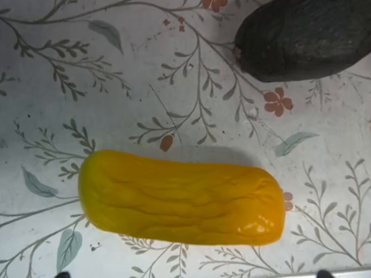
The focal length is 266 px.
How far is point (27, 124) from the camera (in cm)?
17.4
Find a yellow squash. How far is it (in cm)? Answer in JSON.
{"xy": [180, 199], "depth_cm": 14.0}
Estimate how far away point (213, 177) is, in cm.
14.6
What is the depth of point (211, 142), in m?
0.178
